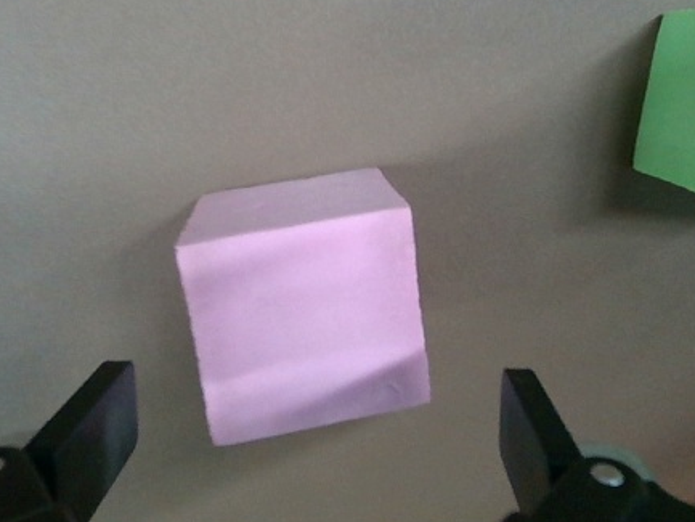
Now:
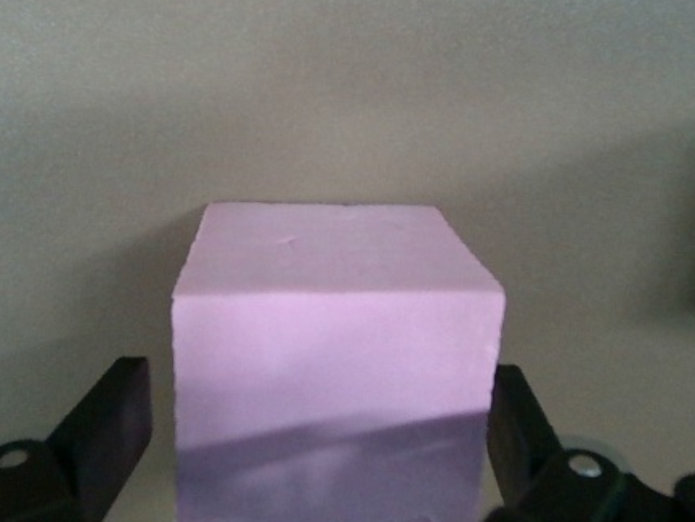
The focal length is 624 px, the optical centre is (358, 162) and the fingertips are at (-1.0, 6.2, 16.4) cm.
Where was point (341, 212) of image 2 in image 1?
[302, 183]
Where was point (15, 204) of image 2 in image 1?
[56, 222]
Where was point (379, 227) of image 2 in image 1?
[329, 186]
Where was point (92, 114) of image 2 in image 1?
[102, 143]
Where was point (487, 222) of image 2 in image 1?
[422, 173]
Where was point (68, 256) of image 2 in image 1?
[103, 254]
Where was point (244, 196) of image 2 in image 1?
[228, 185]
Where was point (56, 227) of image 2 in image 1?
[91, 234]
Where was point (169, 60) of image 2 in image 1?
[152, 91]
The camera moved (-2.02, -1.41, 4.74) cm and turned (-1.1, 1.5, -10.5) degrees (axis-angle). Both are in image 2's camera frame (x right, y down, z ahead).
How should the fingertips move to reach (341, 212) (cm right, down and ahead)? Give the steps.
Match in image 1: (302, 183)
Lens distortion: small
Corrected for the turn = (302, 183) rotated by (1.1, -1.5, 10.5) degrees = (284, 159)
Shift in x = 284 − 341 = -57 px
Pixels from centre = 284 − 358 = -74 px
Depth = (focal length × move right − pixels from centre × move ahead) / shift = (624 × (-2.02) − (-74) × 4.74) / (-57) = (-1260.48 − (-350.76)) / (-57) = -909.72 / (-57) = 16.0 cm
Right of the camera = (x − centre x) × depth / focal length = (341 − 358) × 16.0 / 624 = -0.4 cm
Down from the camera = (y − centre y) × depth / focal length = (212 − 162) × 16.0 / 624 = 1.3 cm
Offset = (right, down, depth) − fingertips = (-0.4, 1.3, 16.0) − (-1.0, 6.2, 16.4) = (0.6, -4.9, -0.4) cm
Between the fingers? no
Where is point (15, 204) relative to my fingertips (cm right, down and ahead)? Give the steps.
Match in image 1: (56, 222)
Lens distortion: small
Corrected for the turn = (56, 222) rotated by (1.1, -1.5, 10.5) degrees = (31, 153)
Shift in y = 153 − 204 = -51 px
Pixels from centre = 153 − 162 = -9 px
Depth = (focal length × move down − pixels from centre × move ahead) / shift = (624 × (-1.41) − (-9) × 4.74) / (-51) = (-879.84 − (-42.66)) / (-51) = -837.18 / (-51) = 16.4 cm
Right of the camera = (x − centre x) × depth / focal length = (15 − 358) × 16.4 / 624 = -9.0 cm
Down from the camera = (y − centre y) × depth / focal length = (204 − 162) × 16.4 / 624 = 1.1 cm
Offset = (right, down, depth) − fingertips = (-9.0, 1.1, 16.4) − (-1.0, 6.2, 16.4) = (-8.0, -5.1, 0.0) cm
Between the fingers? no
